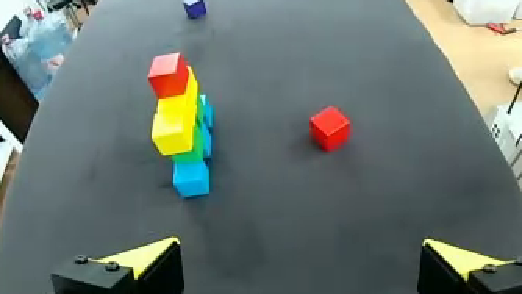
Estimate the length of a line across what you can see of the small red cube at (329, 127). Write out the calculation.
Real size ~ 4.0 cm
Endpoints: (316, 141), (343, 114)
Apparent size = sqrt((343 - 316)**2 + (141 - 114)**2) = 38 px
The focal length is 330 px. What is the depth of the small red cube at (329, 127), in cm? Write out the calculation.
Depth = focal length * real size / apparent size = 330 * 4.0 / 38 = 34.7 cm
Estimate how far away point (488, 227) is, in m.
0.282
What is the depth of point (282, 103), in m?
0.410
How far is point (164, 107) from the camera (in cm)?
30.0
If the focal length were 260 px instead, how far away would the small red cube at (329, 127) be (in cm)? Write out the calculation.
Depth = focal length * real size / apparent size = 260 * 4.0 / 38 = 27.4 cm
